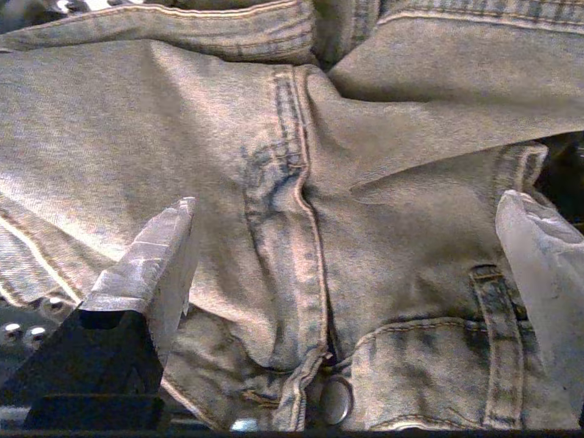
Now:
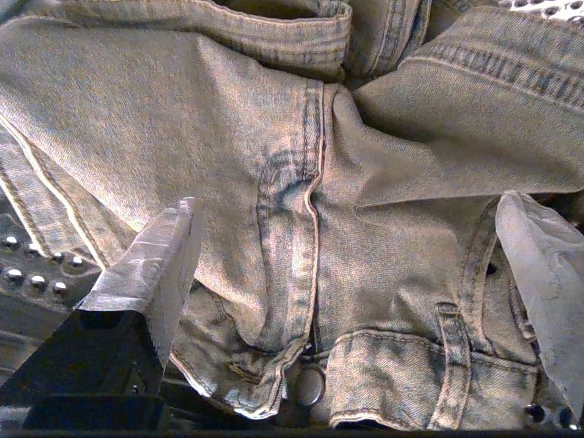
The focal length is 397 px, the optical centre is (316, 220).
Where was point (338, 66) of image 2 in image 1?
[308, 52]
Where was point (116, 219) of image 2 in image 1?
[91, 251]
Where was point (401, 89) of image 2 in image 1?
[378, 55]
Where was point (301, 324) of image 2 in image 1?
[315, 333]
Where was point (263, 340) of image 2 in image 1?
[277, 358]
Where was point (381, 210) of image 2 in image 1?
[381, 186]
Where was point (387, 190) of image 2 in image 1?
[382, 162]
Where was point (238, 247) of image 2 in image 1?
[231, 260]
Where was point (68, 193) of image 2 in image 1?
[29, 230]
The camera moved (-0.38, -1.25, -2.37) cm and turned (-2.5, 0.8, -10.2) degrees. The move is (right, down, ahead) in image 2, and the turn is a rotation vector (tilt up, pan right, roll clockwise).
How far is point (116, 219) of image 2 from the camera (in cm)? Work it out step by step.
Match in image 1: (91, 251)
Lens distortion: small
Corrected for the turn = (91, 251) rotated by (2.5, -0.8, 10.2) degrees = (83, 193)
Shift in x = 83 - 116 = -33 px
Pixels from centre = 83 - 316 = -233 px
Depth = (focal length * move right - pixels from centre * move ahead) / shift = (397 * (-0.38) - (-233) * (-2.37)) / (-33) = (-150.86 - 552.21) / (-33) = -703.07 / (-33) = 21.3 cm
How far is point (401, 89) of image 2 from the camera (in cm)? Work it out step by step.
Match in image 1: (378, 55)
Lens distortion: small
Corrected for the turn = (378, 55) rotated by (2.5, -0.8, 10.2) degrees = (404, 48)
Shift in y = 48 - 89 = -41 px
Pixels from centre = 48 - 220 = -172 px
Depth = (focal length * move down - pixels from centre * move ahead) / shift = (397 * (-1.25) - (-172) * (-2.37)) / (-41) = (-496.25 - 407.64) / (-41) = -903.89 / (-41) = 22.0 cm
